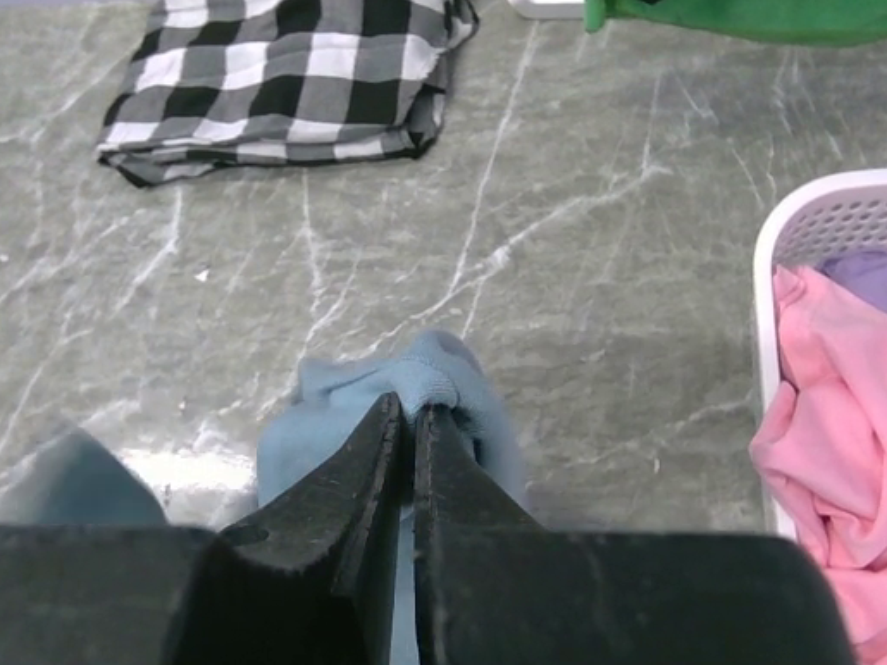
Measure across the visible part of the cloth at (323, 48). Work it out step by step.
True span ≈ 29.7 cm
Opposite edges: (128, 70), (472, 32)
Span in the image = √((472 - 128)² + (70 - 32)²) = 346 px
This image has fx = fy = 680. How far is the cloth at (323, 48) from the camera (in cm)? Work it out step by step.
Distance from the camera = focal length × true span / span in the image = 680 × 29.7 / 346 = 58.4 cm
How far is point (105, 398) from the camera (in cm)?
50.5
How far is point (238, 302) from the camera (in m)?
0.522
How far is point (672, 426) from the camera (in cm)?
45.9
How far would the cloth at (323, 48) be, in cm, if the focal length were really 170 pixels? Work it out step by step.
Distance from the camera = focal length × true span / span in the image = 170 × 29.7 / 346 = 14.6 cm
